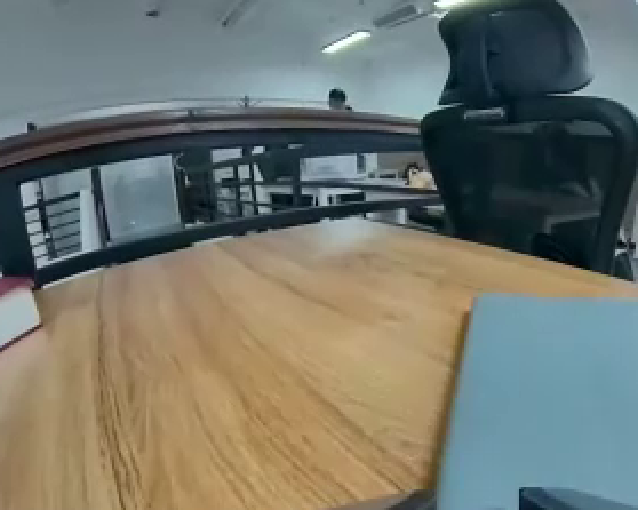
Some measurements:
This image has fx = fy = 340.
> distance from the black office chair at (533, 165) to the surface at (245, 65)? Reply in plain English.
The actual distance between the black office chair at (533, 165) and the surface at (245, 65) is close to 5700 mm.
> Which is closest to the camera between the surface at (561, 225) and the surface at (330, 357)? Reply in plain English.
Measured from the camera, the closer of the surface at (561, 225) and the surface at (330, 357) is the surface at (330, 357).
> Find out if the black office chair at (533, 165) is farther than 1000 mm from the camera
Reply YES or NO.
NO
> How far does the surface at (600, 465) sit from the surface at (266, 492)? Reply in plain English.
Going straight from the surface at (266, 492) to the surface at (600, 465) covers 139 mm.
